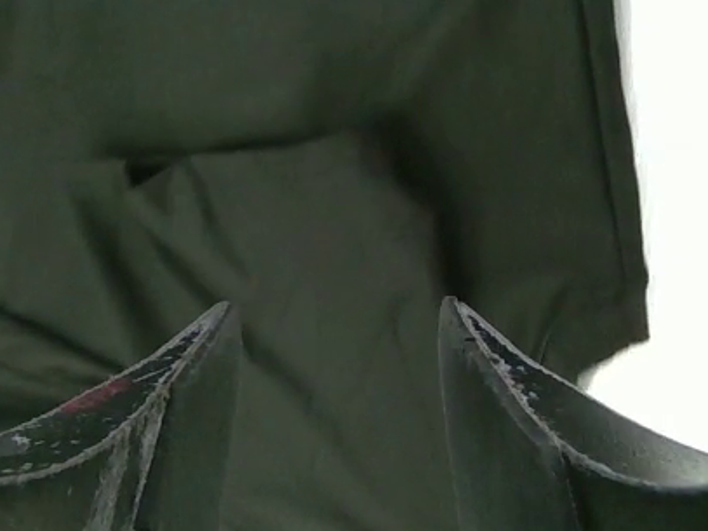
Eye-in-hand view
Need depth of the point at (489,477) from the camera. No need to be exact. Estimated at 10 centimetres.
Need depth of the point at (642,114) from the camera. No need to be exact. Estimated at 20 centimetres.
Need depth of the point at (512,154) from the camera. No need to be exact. Estimated at 21 centimetres.
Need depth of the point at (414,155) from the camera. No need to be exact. Estimated at 23 centimetres.
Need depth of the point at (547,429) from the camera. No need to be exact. Estimated at 8 centimetres.
